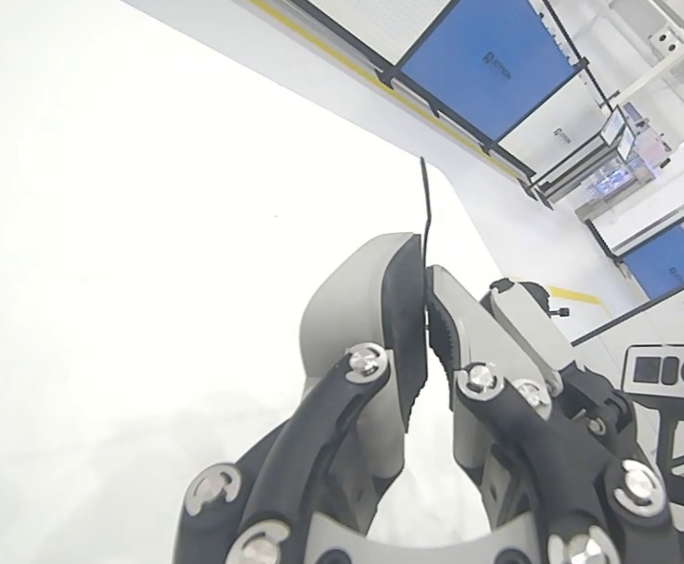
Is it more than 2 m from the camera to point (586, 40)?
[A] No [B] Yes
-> [B]
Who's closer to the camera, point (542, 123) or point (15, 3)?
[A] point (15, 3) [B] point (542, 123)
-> [A]
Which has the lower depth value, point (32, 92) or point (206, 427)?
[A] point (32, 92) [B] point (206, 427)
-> [B]
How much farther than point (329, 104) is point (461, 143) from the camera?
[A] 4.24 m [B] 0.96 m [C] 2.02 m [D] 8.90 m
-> [B]
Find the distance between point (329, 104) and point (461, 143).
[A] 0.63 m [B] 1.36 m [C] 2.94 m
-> [B]
